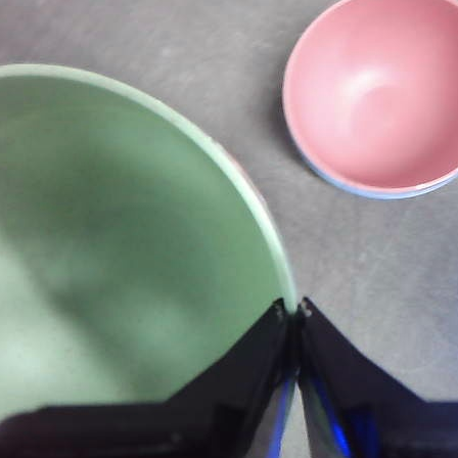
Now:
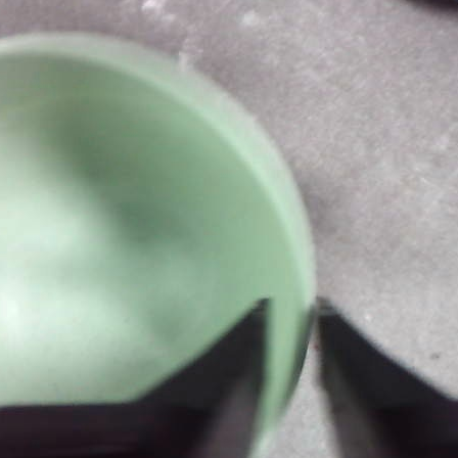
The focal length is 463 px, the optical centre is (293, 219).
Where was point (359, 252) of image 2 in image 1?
hidden
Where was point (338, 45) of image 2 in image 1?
[302, 211]
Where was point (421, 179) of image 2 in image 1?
[354, 277]
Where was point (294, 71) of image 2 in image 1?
[281, 227]
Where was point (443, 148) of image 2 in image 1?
[363, 260]
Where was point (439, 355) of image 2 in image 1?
hidden
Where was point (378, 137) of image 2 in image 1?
[329, 257]
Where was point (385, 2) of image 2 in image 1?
[324, 186]
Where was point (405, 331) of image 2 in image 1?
hidden
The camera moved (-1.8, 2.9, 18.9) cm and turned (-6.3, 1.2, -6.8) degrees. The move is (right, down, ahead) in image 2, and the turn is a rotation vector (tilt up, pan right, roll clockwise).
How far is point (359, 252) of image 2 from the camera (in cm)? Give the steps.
Same point in image 1: hidden, so can't triangulate
Depth ≈ 20.6 cm
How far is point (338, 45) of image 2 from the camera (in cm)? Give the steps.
Same point in image 1: (302, 211)
Lens distortion: small
Corrected for the turn = (302, 211) rotated by (6.3, -1.2, 6.8) degrees = (296, 160)
Disparity in y = 160 − 45 = 115 px
Pixels from centre = 160 − 219 = -59 px
Depth = (focal length × move down − pixels from centre × move ahead) ÷ disparity = (463 × 2.9 − (-59) × 18.9) ÷ 115 = (1342.7 − (-1115.1)) ÷ 115 = 2457.8 ÷ 115 = 21.4 cm
